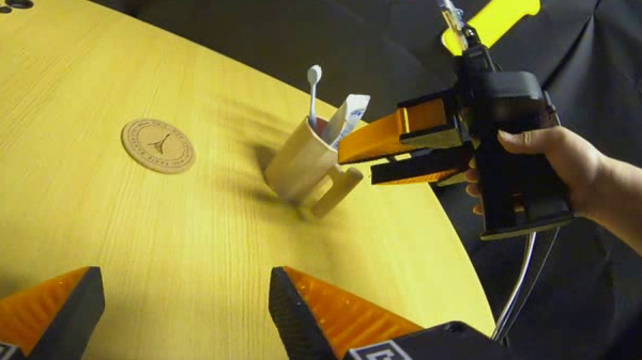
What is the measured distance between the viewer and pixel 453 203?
3.582 feet

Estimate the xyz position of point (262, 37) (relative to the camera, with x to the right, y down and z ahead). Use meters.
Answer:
(-0.104, -0.323, 0.629)

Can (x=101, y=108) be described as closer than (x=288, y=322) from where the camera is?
No

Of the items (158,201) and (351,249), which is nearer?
(158,201)

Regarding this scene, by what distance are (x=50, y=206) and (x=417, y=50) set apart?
76.1cm

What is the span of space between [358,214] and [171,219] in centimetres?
31.6

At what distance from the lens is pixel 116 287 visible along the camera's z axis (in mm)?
220

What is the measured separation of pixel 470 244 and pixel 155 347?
1084 millimetres

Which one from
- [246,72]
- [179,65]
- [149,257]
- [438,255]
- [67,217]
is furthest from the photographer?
[246,72]

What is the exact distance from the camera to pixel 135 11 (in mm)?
512

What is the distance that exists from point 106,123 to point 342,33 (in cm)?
51.8

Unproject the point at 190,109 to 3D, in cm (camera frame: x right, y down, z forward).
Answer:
(-18.3, -11.3, 45.1)

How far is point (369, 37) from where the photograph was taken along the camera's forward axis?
2.203 ft

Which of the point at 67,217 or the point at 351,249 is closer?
the point at 67,217

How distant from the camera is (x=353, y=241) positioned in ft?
1.58

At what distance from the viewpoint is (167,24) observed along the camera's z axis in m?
0.56

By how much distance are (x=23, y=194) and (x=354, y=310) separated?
266mm

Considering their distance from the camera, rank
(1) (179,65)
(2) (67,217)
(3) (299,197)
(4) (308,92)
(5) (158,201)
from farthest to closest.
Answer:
(4) (308,92), (1) (179,65), (3) (299,197), (5) (158,201), (2) (67,217)

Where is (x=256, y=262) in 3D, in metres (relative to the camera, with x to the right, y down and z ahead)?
(-0.061, 0.097, 0.341)

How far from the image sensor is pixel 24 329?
70 mm

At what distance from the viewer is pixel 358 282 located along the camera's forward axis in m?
0.43

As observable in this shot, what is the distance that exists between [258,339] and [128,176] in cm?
22.0

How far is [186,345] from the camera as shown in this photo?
23.0 centimetres
